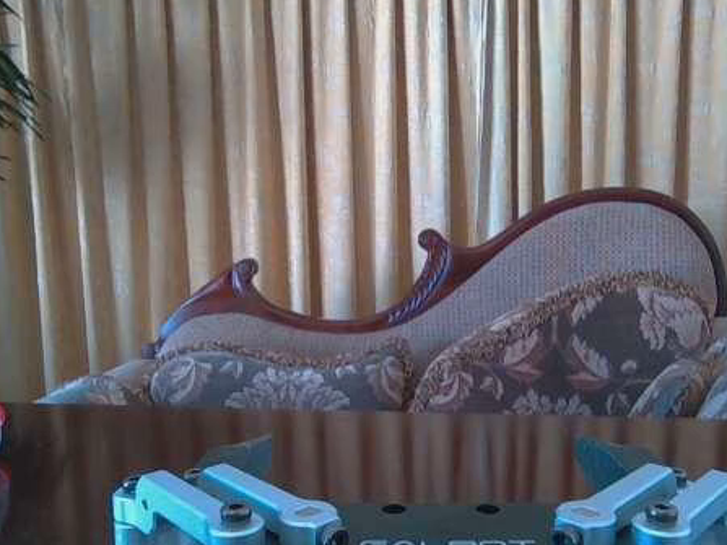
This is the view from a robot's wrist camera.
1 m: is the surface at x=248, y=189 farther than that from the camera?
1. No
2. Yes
2

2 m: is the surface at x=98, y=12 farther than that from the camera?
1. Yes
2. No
1

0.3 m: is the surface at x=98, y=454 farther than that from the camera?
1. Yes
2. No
1

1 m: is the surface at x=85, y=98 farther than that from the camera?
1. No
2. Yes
2

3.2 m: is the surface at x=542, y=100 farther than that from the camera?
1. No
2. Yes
1

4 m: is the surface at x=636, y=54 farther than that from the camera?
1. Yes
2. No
2

